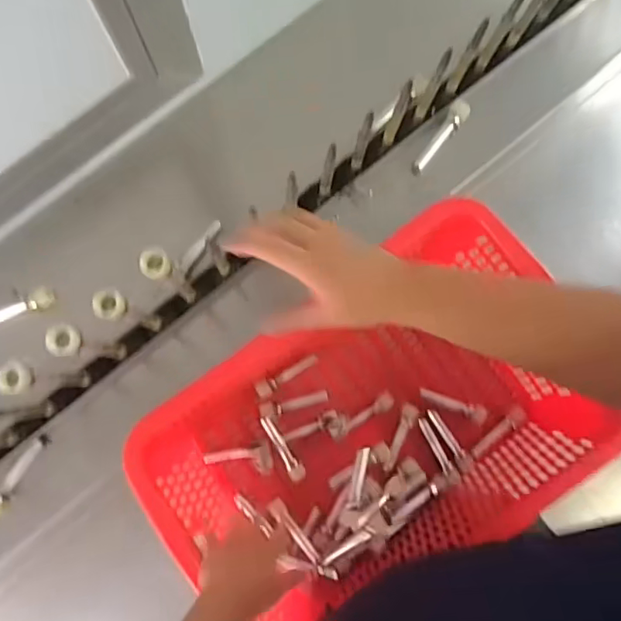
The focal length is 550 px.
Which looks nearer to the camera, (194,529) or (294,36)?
(194,529)

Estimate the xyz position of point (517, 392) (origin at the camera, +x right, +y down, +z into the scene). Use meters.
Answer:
(0.297, 0.119, 0.791)

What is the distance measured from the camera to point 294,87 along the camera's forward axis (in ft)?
2.459

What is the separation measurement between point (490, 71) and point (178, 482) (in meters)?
0.632

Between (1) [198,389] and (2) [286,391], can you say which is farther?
(2) [286,391]

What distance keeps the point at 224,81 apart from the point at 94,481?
585 millimetres

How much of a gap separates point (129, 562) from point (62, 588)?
0.095 meters

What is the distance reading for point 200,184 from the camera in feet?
2.614

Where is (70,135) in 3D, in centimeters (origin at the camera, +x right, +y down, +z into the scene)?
(-26.5, -19.2, 60.7)

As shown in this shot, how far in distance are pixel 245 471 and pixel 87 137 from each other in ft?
1.547

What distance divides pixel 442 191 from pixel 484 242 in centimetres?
8.1

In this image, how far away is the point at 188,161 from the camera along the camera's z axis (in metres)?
0.772

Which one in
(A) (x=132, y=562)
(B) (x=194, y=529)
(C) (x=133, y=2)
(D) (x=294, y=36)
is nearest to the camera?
(C) (x=133, y=2)

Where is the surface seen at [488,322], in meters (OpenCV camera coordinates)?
(0.144, 0.011, 0.450)

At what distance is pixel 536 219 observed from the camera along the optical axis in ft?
2.841

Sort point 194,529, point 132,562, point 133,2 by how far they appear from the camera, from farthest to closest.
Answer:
point 132,562 → point 194,529 → point 133,2

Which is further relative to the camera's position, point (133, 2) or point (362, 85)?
point (362, 85)

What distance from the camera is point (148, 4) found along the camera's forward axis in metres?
0.514

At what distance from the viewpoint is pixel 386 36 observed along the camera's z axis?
760mm

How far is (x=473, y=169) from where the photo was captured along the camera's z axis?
0.698 metres

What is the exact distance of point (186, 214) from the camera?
0.810 meters

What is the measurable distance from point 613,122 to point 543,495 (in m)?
0.577

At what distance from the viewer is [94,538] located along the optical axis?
769mm
